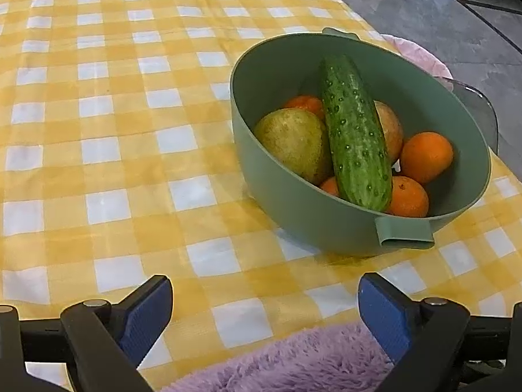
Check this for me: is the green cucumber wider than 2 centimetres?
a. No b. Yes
b
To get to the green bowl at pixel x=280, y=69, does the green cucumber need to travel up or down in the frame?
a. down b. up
b
